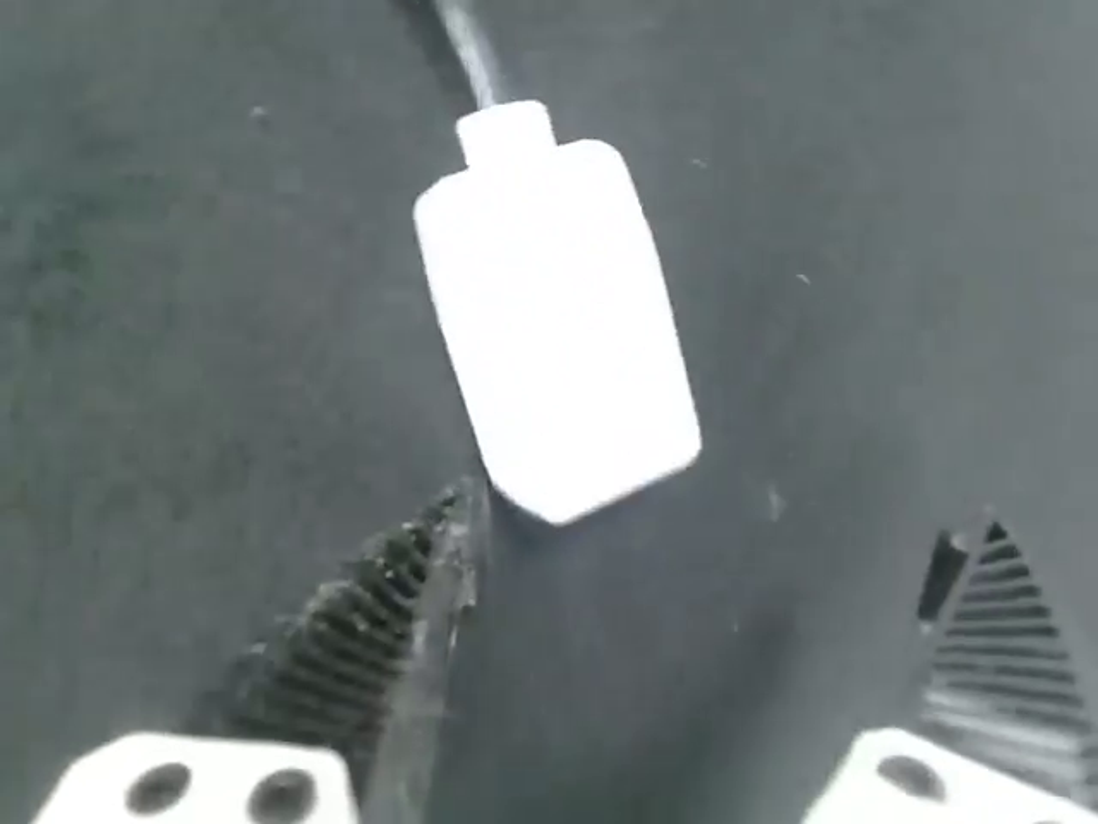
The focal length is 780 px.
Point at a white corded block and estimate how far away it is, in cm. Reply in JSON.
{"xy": [556, 325], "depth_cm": 12.4}
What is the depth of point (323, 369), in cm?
11.3
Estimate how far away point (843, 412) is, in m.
0.165
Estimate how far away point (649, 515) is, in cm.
14.6
